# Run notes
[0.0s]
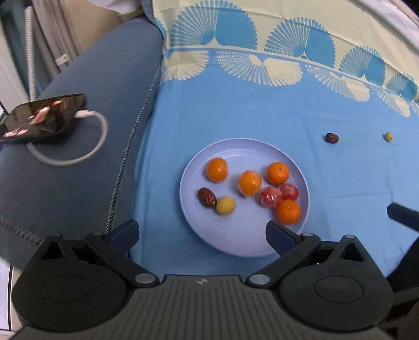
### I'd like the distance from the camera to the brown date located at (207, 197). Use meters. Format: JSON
{"estimate_m": 0.281}

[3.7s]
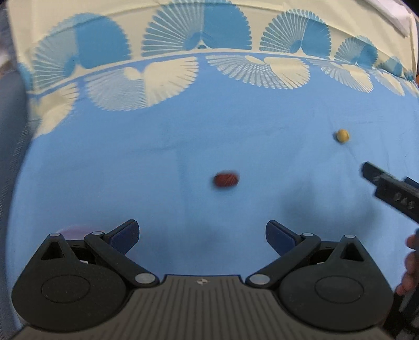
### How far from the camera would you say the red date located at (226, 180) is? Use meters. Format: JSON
{"estimate_m": 0.254}

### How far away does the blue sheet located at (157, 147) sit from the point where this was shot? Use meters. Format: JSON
{"estimate_m": 0.301}

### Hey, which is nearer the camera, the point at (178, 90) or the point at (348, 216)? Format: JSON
{"estimate": "point at (348, 216)"}

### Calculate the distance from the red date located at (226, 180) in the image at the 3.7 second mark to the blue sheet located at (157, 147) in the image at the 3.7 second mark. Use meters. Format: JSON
{"estimate_m": 0.125}

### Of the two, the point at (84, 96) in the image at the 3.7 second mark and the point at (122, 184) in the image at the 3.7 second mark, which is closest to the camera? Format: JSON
{"estimate": "point at (122, 184) in the image at the 3.7 second mark"}

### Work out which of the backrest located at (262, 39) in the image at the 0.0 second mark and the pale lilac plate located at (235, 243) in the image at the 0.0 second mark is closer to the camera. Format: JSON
{"estimate": "pale lilac plate"}

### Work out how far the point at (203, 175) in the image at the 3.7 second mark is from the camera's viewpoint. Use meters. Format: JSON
{"estimate_m": 0.273}

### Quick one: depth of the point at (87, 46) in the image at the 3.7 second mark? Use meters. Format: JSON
{"estimate_m": 0.320}

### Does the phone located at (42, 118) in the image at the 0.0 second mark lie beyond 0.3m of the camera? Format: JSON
{"estimate": false}

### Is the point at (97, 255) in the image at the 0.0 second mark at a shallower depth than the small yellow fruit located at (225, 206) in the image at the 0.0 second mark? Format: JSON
{"estimate": true}

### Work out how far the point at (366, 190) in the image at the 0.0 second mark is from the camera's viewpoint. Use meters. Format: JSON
{"estimate_m": 0.292}

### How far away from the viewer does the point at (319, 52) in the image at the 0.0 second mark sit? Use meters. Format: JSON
{"estimate_m": 0.485}

